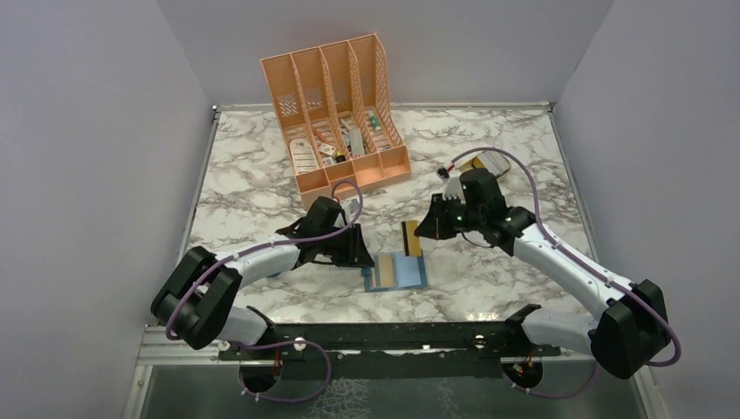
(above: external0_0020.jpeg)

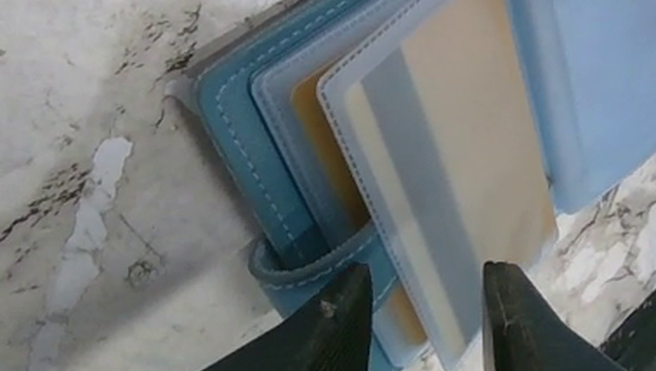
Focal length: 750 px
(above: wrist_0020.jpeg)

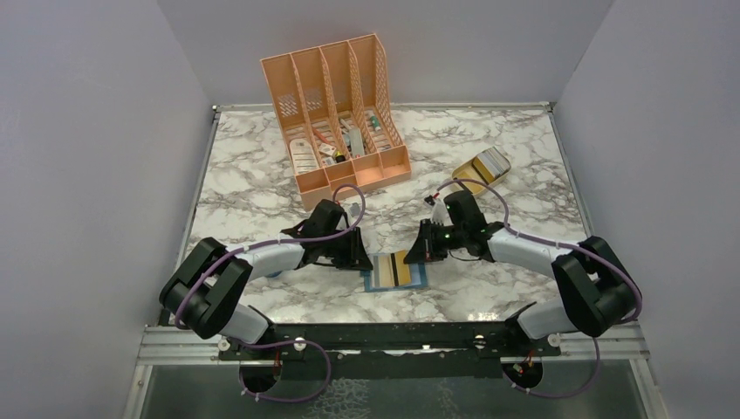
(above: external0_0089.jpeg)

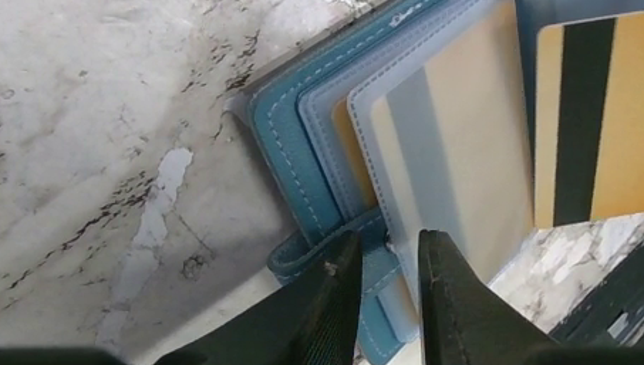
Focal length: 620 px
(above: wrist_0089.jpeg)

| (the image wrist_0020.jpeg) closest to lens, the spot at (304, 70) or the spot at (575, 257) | the spot at (304, 70) |
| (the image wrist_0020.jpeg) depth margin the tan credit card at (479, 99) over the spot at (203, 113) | 0.027 meters |
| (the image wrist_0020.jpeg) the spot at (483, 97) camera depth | 0.174 meters |
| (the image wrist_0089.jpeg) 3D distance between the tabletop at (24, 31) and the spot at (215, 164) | 0.043 meters |
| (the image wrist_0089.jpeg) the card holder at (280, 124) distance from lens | 0.130 meters |
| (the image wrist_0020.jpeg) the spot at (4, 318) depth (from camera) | 0.146 meters |
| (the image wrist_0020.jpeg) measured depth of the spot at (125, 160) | 0.147 meters |
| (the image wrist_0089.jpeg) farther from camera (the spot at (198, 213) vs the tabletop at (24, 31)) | the spot at (198, 213) |
